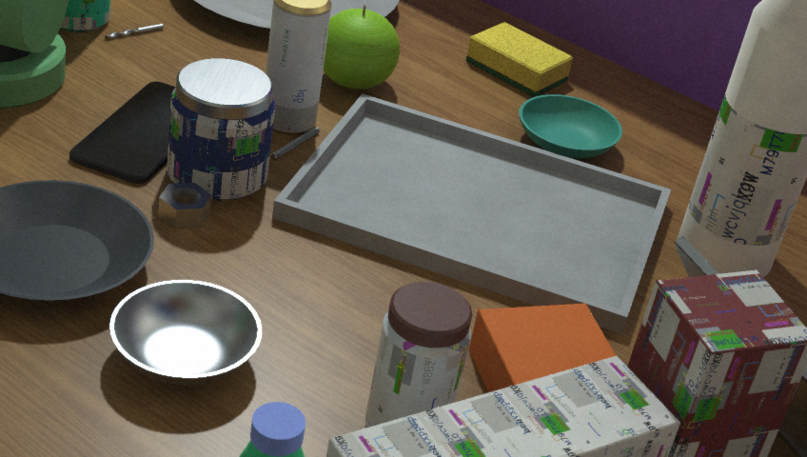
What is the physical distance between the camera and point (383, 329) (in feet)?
2.99

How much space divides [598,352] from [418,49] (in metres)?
0.55

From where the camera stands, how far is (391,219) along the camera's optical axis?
3.883 ft

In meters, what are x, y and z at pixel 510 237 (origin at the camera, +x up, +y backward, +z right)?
(-0.008, -1.189, 0.095)

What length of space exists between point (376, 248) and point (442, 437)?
41.4 centimetres

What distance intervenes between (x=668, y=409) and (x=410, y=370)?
18.3cm

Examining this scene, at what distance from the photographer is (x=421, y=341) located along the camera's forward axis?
2.921 ft

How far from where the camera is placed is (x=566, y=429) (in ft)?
2.51

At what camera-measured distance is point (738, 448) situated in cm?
82.4

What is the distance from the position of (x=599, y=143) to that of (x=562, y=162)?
0.251 feet

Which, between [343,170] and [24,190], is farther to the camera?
[343,170]

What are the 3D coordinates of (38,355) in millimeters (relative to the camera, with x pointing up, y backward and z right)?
(-93, -979, -267)

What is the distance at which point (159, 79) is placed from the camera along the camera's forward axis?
4.346ft

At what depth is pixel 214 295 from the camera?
102.9 centimetres

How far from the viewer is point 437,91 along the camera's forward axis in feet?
4.56

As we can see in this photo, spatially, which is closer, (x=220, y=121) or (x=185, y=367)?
(x=185, y=367)

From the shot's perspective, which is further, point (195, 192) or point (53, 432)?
point (195, 192)
